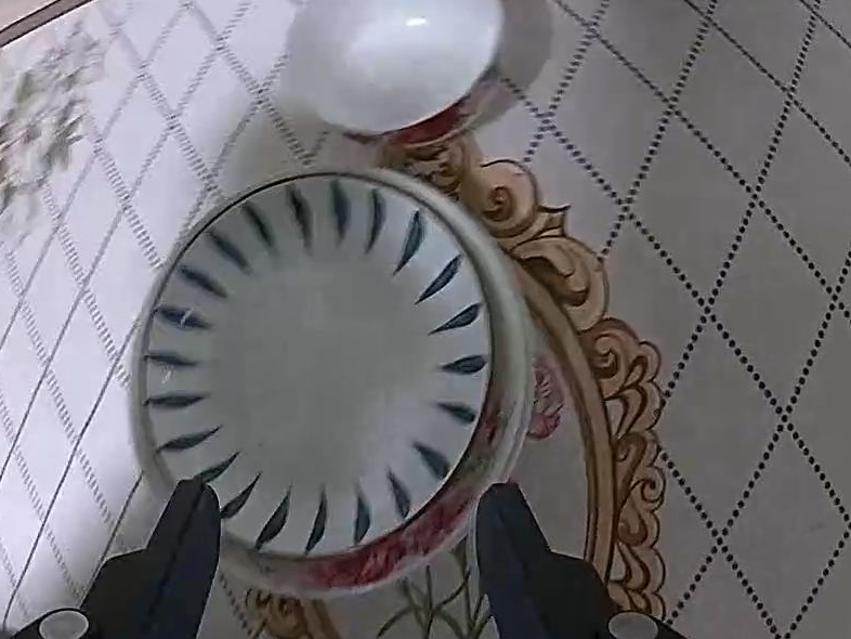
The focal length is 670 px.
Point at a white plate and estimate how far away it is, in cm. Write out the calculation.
Location: (316, 341)
Opposite edges: (303, 554), (325, 176)
Span in pixels = sqrt((325 - 303)**2 + (554 - 176)**2) = 379 px
True span ~ 17.6 cm
Depth = focal length * true span / span in pixels = 670 * 17.6 / 379 = 31.1 cm
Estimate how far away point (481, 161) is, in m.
0.331
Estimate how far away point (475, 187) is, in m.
0.330
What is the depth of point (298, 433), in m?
0.317
